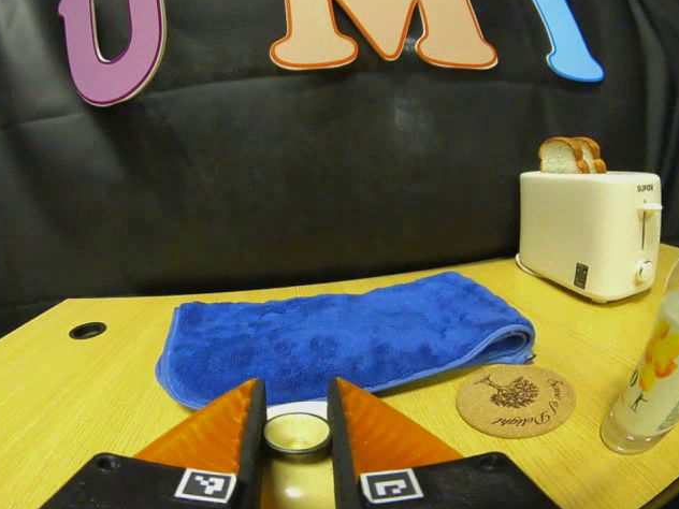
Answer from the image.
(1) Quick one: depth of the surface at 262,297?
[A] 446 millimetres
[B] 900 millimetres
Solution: A
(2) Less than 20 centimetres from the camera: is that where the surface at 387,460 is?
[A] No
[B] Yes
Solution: B
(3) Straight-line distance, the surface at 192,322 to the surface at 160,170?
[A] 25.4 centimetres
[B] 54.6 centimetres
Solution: A
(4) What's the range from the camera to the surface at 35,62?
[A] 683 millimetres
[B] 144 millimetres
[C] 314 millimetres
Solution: C
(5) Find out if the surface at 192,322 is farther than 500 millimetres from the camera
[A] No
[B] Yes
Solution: A
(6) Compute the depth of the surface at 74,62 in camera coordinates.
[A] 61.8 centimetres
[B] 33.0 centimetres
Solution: B
